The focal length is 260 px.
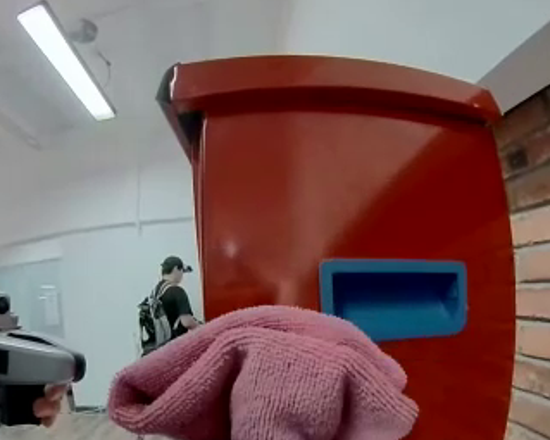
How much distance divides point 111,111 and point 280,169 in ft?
8.479

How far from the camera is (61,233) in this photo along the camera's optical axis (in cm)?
243.5

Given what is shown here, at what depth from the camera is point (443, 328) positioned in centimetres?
10.4

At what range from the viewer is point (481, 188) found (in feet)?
0.455

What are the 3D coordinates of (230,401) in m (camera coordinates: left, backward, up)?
(0.016, -0.073, -0.060)

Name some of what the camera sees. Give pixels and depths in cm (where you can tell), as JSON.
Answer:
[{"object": "cloth", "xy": [264, 378], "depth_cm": 7.2}, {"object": "person", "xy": [164, 316]}]

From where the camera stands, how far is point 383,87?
0.144m

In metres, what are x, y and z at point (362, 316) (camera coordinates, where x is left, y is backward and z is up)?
(-0.039, -0.105, -0.041)

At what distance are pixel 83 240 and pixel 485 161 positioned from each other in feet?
10.219

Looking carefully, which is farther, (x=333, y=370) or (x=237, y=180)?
(x=237, y=180)

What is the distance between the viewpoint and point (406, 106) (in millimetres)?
148

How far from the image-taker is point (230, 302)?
0.111 meters

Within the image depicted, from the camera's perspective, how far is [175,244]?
8.158 ft

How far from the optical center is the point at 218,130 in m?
0.137

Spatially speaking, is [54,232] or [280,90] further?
[54,232]

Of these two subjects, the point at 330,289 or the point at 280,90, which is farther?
the point at 280,90

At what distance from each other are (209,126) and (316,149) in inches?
2.15

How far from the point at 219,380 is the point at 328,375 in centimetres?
3.6
